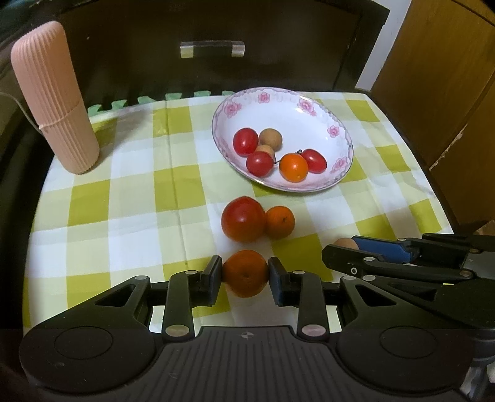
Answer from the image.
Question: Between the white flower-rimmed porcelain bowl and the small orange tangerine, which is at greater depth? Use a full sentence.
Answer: Seen from the camera, of the white flower-rimmed porcelain bowl and the small orange tangerine the further one is the white flower-rimmed porcelain bowl.

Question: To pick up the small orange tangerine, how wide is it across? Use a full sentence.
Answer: A gripper closing on the small orange tangerine needs an opening of about 2.9 centimeters.

